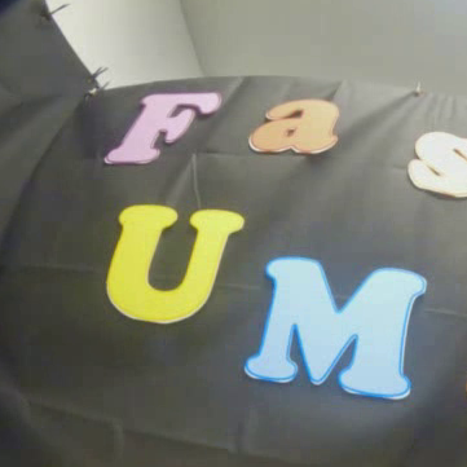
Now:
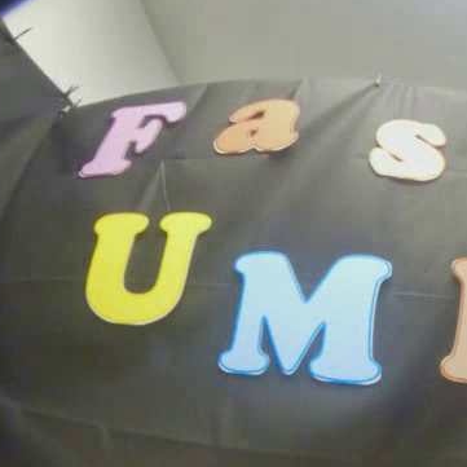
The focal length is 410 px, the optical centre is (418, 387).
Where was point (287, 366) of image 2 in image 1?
[316, 376]
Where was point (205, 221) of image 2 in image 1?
[237, 221]
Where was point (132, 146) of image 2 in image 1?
[162, 136]
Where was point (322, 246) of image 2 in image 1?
[357, 256]
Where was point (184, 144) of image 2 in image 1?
[217, 138]
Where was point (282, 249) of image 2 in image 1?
[316, 255]
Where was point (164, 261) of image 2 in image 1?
[193, 259]
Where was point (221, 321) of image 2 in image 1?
[250, 325]
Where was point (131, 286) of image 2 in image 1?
[156, 282]
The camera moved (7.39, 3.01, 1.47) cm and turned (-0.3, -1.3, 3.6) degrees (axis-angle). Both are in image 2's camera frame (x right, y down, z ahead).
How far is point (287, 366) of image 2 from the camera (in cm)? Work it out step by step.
In image 1: (316, 376)
Lens distortion: too large to triangulate
Depth by eye ≈ 78.5 cm
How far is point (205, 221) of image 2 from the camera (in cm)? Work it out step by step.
In image 1: (237, 221)
Lens distortion: too large to triangulate
Depth by eye ≈ 75.8 cm
